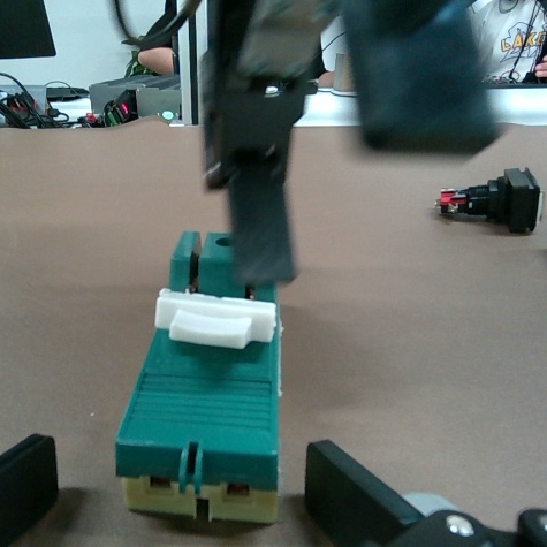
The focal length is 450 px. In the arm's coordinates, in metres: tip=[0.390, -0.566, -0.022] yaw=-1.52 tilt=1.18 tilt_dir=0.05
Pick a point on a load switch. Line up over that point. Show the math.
Load switch: pixel (205, 397)
Going straight down, the gripper lands at: (186, 444)
Offset right in the picture ~ 0.009 m
Offset up in the picture ~ -0.019 m, ignoring height (the point only appears above the landing spot because of the viewpoint)
Picture right, in the arm's axes = (cos(yaw), sin(yaw)) = (cos(-1.52), sin(-1.52)) = (0.051, -0.999)
Picture up, in the arm's axes = (-sin(yaw), cos(yaw)) = (0.999, 0.051)
Move = offset right * picture right + offset up * picture up = 0.009 * (0.051, -0.999) + (-0.019) * (0.999, 0.051) = (-0.019, -0.010) m
New position = tip + move = (0.390, -0.566) + (-0.019, -0.010) = (0.371, -0.576) m
Length of the move = sqrt((-0.019)**2 + (-0.010)**2) = 0.021 m
Lined up before the move (within 0.02 m)? 0.021 >= 0.02, so no
